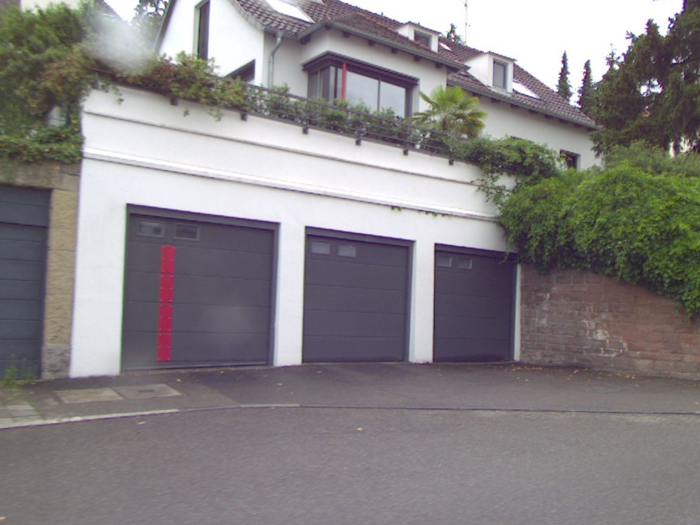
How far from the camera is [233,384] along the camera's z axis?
31.0ft

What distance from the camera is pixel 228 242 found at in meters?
11.6

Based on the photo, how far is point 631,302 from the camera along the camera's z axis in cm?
1335

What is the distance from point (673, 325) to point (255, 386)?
7986 mm

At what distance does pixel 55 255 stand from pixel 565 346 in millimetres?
10103

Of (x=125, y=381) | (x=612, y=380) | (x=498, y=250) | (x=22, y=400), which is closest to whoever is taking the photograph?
(x=22, y=400)

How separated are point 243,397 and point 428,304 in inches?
247

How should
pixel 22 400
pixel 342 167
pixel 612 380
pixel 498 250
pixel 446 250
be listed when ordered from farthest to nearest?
pixel 498 250, pixel 446 250, pixel 342 167, pixel 612 380, pixel 22 400

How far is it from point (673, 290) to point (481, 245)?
13.3 feet

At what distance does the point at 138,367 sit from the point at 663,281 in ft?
30.6

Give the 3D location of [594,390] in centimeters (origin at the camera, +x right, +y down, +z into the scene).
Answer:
(330, 167, 939)

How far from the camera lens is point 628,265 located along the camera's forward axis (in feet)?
42.8

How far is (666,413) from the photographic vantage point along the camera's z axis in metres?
8.06

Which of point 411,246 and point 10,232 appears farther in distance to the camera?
point 411,246

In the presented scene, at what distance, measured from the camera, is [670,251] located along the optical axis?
12374mm

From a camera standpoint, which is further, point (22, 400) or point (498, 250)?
point (498, 250)

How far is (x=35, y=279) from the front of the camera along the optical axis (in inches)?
393

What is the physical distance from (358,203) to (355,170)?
63 cm

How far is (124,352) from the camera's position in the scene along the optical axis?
10529 millimetres

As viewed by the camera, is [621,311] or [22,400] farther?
[621,311]

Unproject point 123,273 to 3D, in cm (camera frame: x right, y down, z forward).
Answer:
(-349, 17, 1053)

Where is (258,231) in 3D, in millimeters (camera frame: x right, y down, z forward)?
(-1595, -519, 12004)

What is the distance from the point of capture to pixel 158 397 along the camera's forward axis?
27.5 ft
